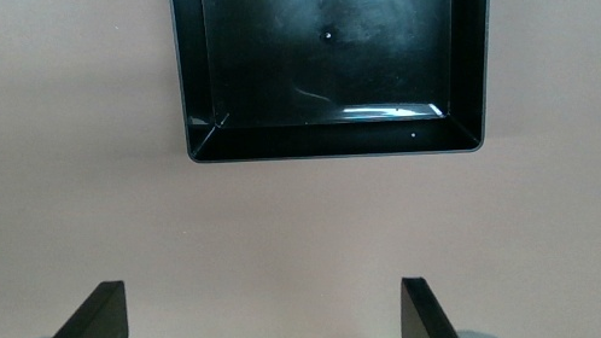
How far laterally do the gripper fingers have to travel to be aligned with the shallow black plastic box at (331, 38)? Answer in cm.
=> Right by 5.9 centimetres.
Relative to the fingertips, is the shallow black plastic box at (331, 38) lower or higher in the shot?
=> Higher.
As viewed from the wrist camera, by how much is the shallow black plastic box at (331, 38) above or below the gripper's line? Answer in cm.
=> Up by 10.9 centimetres.
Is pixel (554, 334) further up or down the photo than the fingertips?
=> Down.
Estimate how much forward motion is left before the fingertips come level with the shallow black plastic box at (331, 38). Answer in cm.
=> Approximately 42.6 centimetres.
